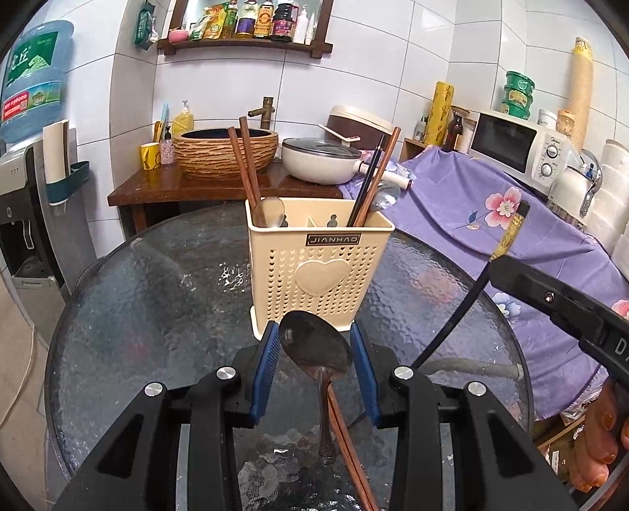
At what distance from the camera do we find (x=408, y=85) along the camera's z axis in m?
1.019

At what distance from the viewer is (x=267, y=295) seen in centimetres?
24.6

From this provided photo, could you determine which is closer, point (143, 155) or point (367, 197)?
point (367, 197)

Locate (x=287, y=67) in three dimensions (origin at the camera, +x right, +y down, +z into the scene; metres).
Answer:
(-0.122, -0.844, 0.878)

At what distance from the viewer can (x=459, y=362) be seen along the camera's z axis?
0.288m

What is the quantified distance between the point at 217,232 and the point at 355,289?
0.331m

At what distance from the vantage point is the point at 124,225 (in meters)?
0.719

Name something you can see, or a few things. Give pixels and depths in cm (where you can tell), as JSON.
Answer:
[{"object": "cream utensil holder", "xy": [319, 269], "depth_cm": 24.1}, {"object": "dark spoon", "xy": [315, 350], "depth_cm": 11.4}, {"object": "brown chopstick", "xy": [350, 444], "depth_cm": 18.7}, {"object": "glass table", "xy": [155, 281]}]

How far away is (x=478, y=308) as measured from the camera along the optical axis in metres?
0.395

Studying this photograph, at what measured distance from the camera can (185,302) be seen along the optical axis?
1.037 feet

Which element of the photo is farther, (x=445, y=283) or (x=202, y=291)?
(x=445, y=283)

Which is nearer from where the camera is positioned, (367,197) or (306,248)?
(306,248)

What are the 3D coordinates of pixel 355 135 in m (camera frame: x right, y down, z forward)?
(0.163, -0.478, 0.905)

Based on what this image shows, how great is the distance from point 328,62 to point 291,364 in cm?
120.4

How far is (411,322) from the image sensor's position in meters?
0.349

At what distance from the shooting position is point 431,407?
2.27 inches

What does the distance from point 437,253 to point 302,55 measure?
1.012 meters

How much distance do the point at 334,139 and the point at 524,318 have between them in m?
0.929
